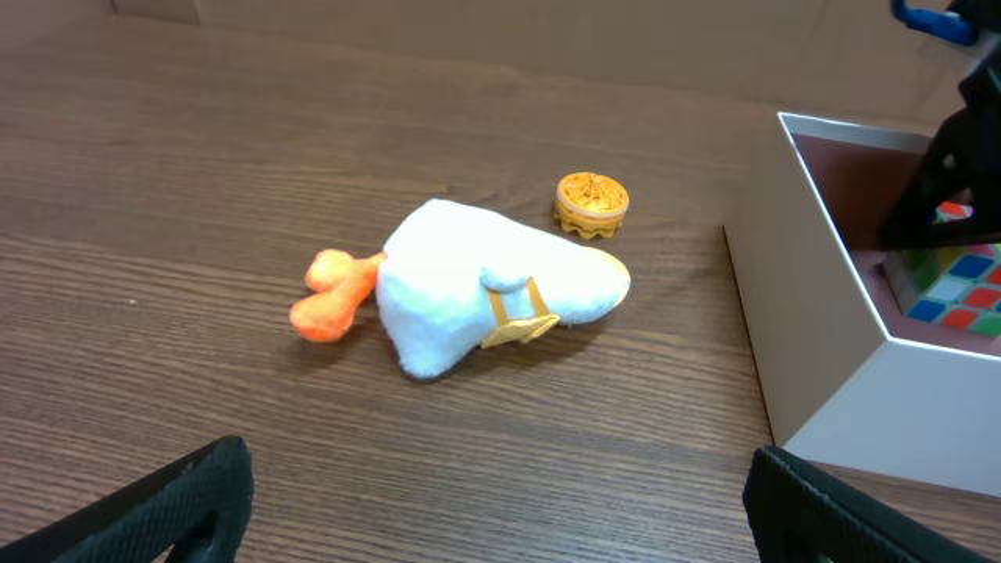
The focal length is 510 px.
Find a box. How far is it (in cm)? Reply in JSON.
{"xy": [881, 382], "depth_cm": 19.5}
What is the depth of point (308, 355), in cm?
27.0
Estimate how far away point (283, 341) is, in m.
0.276
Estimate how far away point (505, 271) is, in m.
0.227
